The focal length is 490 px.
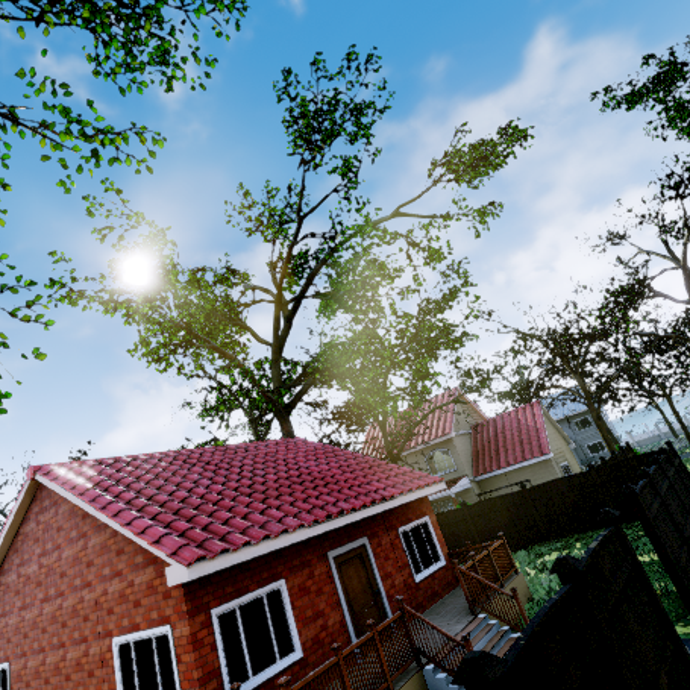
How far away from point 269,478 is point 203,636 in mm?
5339

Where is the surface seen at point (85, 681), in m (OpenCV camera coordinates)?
(-5.45, 6.94, 10.44)

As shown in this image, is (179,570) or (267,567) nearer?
(179,570)

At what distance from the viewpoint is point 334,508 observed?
1231 centimetres

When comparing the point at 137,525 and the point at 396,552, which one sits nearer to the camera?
the point at 137,525

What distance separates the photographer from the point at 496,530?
2431cm

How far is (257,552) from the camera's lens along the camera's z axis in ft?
32.2

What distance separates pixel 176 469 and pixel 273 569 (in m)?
4.28

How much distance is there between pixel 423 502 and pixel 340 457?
314 centimetres

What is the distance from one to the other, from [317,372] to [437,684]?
1501cm

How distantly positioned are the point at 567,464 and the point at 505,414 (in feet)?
15.7

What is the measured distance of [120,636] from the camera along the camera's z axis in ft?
32.3

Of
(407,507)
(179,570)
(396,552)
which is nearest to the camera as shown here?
(179,570)

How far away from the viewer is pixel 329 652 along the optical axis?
11.1 meters

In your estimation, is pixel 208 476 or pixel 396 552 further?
pixel 396 552

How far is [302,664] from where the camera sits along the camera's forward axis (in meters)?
10.4

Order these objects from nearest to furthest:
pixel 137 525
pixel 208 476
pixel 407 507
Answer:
pixel 137 525
pixel 208 476
pixel 407 507

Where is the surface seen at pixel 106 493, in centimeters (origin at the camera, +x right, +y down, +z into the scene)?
(-551, 338, 1110)

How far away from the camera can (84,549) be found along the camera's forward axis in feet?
35.9

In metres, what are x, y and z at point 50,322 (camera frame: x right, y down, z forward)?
(-8.03, -0.62, 12.50)

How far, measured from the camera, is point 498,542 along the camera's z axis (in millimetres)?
15354

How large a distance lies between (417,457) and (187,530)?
91.4ft

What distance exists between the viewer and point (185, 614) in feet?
29.1
